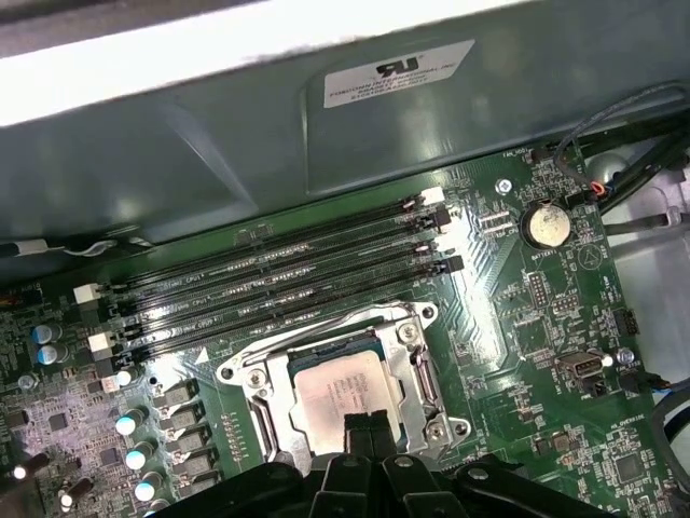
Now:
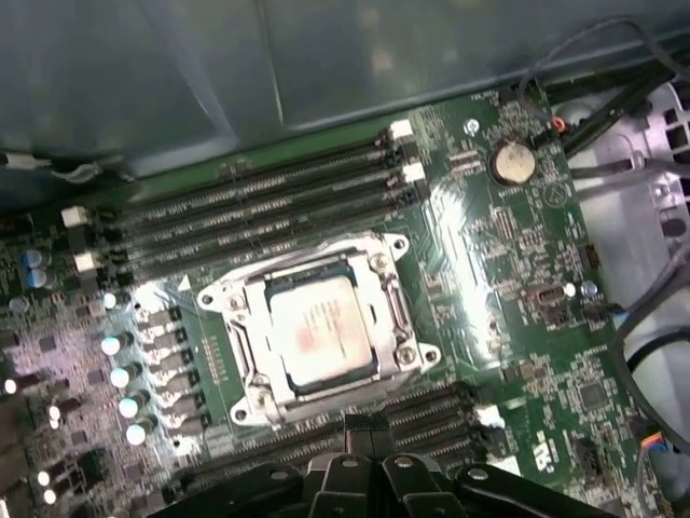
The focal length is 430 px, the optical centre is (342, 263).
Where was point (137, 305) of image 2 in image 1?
[153, 380]
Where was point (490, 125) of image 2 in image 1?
[522, 185]
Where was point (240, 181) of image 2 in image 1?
[261, 249]
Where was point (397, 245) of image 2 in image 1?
[425, 313]
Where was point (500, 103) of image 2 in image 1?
[533, 160]
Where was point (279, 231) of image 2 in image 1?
[302, 300]
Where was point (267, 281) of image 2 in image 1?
[290, 354]
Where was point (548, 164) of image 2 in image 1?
[582, 224]
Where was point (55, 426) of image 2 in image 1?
[66, 510]
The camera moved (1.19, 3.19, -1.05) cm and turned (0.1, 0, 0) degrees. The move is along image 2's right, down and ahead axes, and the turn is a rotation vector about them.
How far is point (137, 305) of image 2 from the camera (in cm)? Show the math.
Match in image 1: (153, 380)
Lens distortion: small
Without the rotation = (153, 380) rotated by (-0.1, 0, 0) degrees = (153, 381)
Shift in y = 381 - 305 = 76 px
Pixels from centre = 381 - 263 = 118 px
Depth = (focal length * move down - pixels from centre * move ahead) / shift = (430 * 3.19 - 118 * (-1.05)) / 76 = (1371.7 - (-123.9)) / 76 = 1495.6 / 76 = 19.7 cm
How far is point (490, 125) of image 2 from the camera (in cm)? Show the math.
Match in image 1: (522, 185)
Lens distortion: small
Without the rotation = (522, 185) rotated by (-0.1, 0, 0) degrees = (522, 186)
Shift in y = 186 - 125 = 61 px
Pixels from centre = 186 - 263 = -77 px
Depth = (focal length * move down - pixels from centre * move ahead) / shift = (430 * 3.19 - (-77) * (-1.05)) / 61 = (1371.7 - 80.85) / 61 = 1290.85 / 61 = 21.2 cm
